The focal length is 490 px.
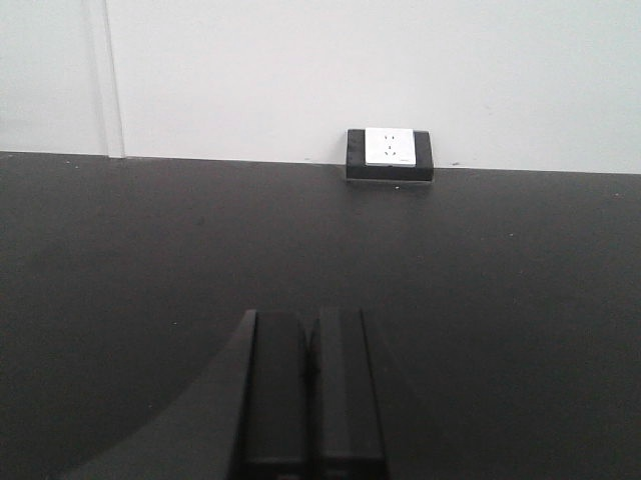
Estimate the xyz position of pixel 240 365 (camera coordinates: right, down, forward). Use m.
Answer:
(-0.013, 0.028, 0.093)

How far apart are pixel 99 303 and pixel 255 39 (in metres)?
0.528

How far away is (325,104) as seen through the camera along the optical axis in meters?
0.859

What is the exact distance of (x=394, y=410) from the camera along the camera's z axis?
0.081 metres

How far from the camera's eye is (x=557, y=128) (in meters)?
0.856

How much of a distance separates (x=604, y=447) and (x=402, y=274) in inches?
9.43

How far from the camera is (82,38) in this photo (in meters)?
0.821

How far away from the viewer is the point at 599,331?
1.434 feet

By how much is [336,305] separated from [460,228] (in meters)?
0.258

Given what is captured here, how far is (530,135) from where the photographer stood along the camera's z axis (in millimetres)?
865

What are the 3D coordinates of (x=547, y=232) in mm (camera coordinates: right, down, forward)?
(304, 19, 637)

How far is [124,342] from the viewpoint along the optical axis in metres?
0.402

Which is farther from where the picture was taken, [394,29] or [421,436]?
[394,29]

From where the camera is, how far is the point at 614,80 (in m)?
0.814

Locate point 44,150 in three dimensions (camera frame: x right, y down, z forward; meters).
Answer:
(-0.479, -0.123, 0.911)

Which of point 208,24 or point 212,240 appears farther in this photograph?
point 208,24

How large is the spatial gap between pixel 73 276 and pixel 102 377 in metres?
0.167

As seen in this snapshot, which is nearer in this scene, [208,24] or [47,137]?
[208,24]

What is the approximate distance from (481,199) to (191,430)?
73.1 centimetres

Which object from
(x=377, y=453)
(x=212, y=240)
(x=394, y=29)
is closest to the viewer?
(x=377, y=453)

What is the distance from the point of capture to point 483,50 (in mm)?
807

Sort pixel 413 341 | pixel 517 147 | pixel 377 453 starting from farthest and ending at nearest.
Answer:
pixel 517 147 > pixel 413 341 > pixel 377 453

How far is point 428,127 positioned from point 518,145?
0.161m
